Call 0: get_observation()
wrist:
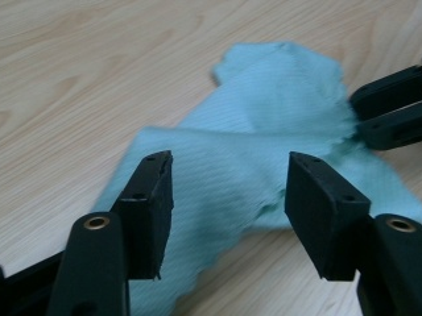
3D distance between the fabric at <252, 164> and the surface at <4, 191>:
13.6 cm
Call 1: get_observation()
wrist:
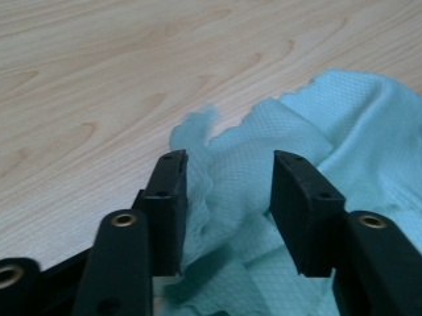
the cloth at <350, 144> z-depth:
17.3 cm
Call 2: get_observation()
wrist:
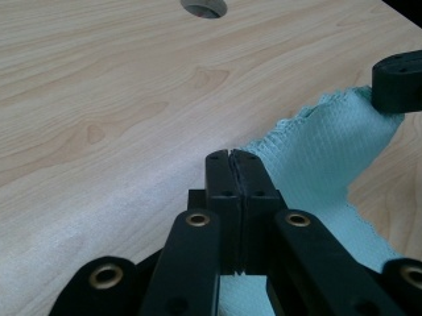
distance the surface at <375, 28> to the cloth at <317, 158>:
29.6 cm
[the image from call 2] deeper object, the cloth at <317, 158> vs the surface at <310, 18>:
The surface at <310, 18>
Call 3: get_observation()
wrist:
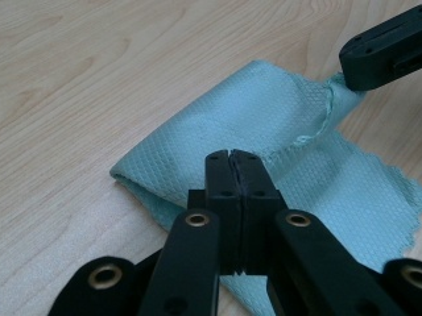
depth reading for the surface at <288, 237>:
6.4 cm
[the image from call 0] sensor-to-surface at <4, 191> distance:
15.3 cm
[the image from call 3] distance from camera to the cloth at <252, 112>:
14.9 cm
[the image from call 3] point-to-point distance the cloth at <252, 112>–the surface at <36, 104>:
13.7 cm
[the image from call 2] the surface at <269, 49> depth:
27.9 cm
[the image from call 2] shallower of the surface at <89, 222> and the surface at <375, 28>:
The surface at <89, 222>
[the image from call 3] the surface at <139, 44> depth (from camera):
21.9 cm
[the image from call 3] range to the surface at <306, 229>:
6.7 cm
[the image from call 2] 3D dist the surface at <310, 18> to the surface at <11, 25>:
29.8 cm
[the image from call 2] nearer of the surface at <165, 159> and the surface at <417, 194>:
The surface at <165, 159>
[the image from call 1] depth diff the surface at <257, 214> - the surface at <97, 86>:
-4.9 cm
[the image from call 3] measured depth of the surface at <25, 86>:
18.4 cm
